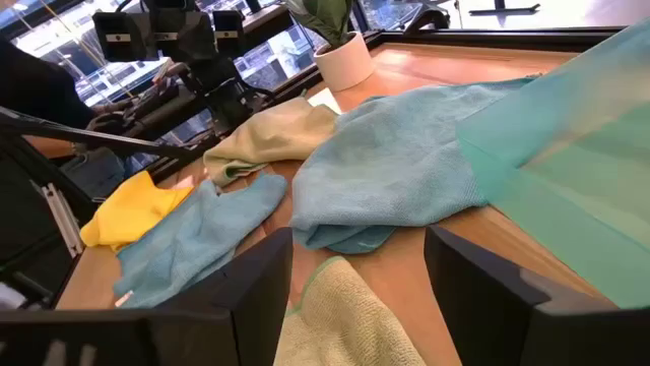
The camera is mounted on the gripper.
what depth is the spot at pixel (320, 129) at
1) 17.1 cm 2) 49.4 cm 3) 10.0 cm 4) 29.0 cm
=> 2)
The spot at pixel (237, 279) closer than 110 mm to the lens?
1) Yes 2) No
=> 1)
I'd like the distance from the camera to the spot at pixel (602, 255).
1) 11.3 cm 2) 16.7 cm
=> 2)
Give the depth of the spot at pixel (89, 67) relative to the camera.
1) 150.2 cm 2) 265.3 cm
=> 2)
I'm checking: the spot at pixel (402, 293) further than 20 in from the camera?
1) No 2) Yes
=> 1)
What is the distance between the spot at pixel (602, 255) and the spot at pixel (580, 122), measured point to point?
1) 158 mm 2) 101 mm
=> 1)
